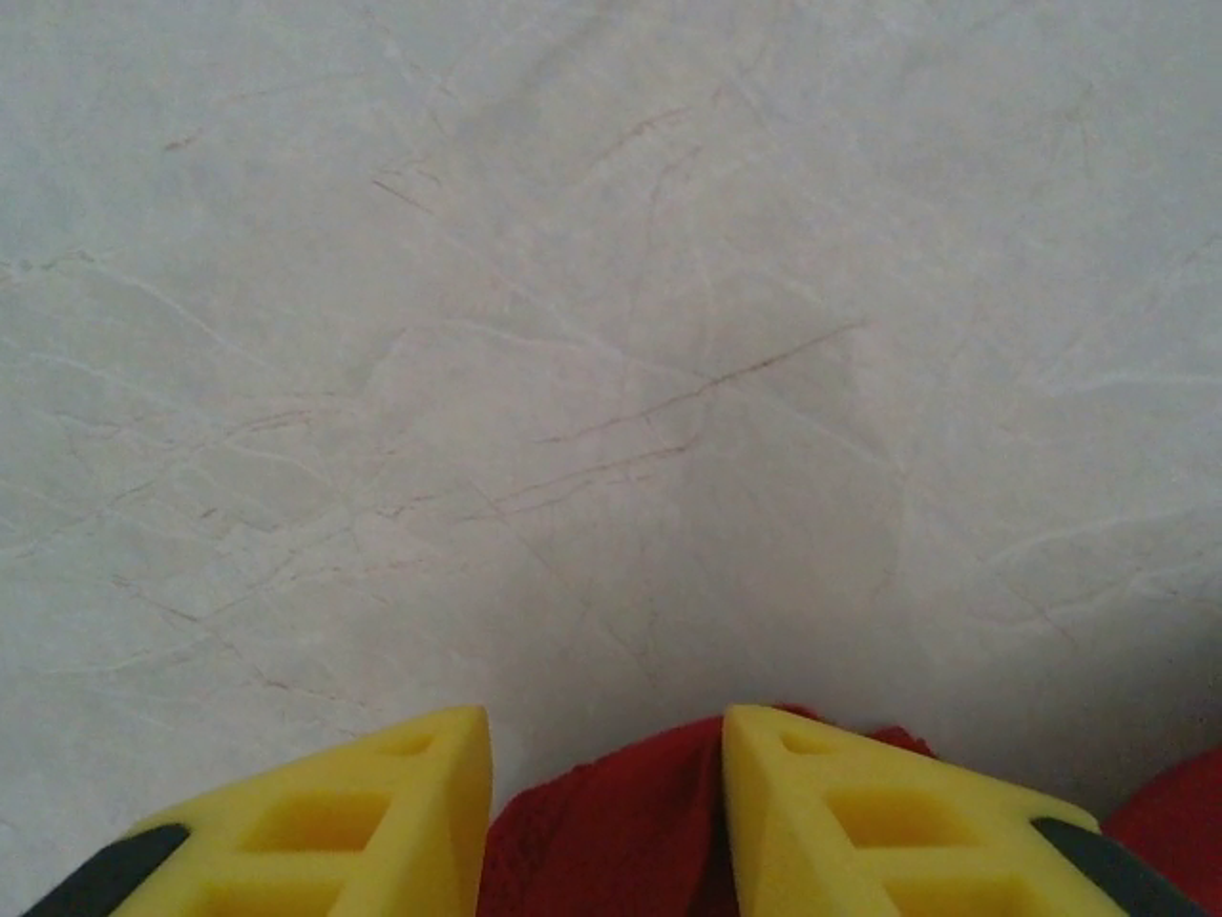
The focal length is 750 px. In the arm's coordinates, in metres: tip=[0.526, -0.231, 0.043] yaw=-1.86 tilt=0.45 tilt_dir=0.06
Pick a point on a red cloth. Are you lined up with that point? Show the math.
Red cloth: pixel (621, 835)
Going straight down, the gripper lands at: (623, 699)
Gap right in the picture ≈ 0.001 m
Gap up in the picture ≈ -0.012 m
Picture right, in the arm's axes = (cos(yaw), sin(yaw)) = (cos(-1.86), sin(-1.86)) = (-0.285, -0.958)
Picture up, in the arm's axes = (-sin(yaw), cos(yaw)) = (0.958, -0.285)
Move = gap right × picture right + gap up × picture up = 0.001 × (-0.285, -0.958) + (-0.012) × (0.958, -0.285) = (-0.012, 0.002) m
New position = tip + move = (0.526, -0.231) + (-0.012, 0.002) = (0.514, -0.229) m
Length of the move = √((-0.012)² + 0.002²) = 0.012 m
Lined up (within 0.02 m)? 0.012 < 0.02, so yes
